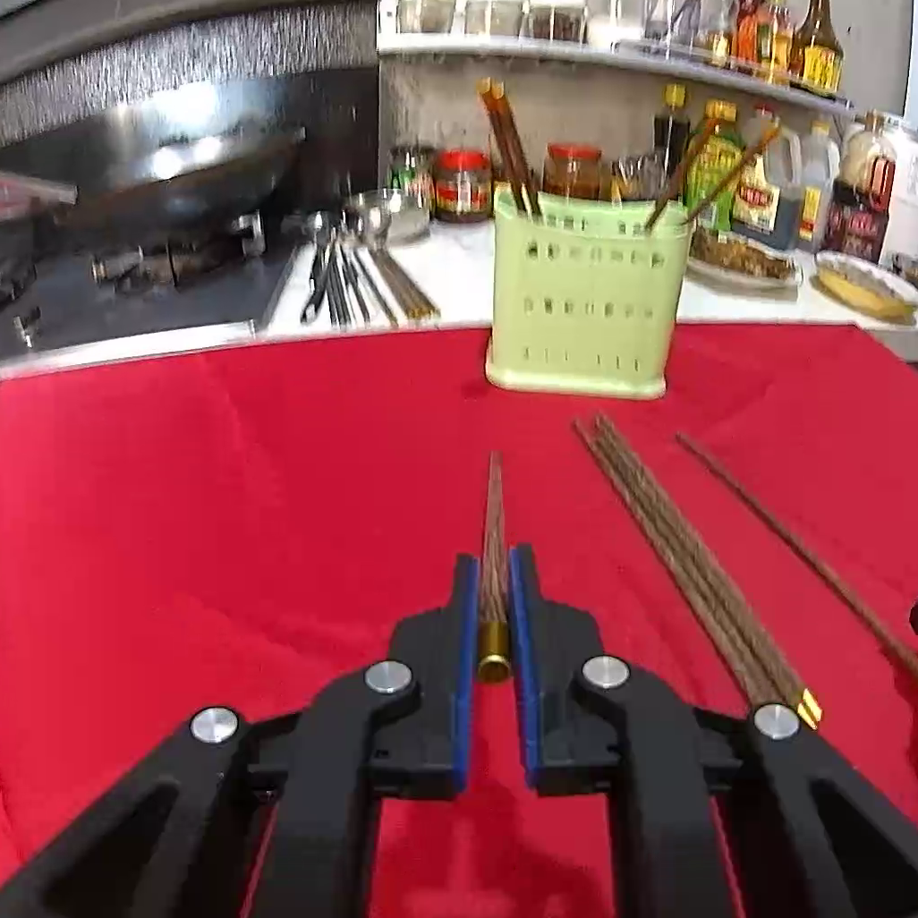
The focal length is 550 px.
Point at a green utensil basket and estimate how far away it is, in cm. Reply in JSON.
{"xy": [585, 287], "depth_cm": 37.0}
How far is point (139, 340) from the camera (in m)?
0.463
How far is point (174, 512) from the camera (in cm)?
29.3
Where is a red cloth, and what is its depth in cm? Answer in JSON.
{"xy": [132, 546], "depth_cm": 26.8}
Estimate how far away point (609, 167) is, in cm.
84.0
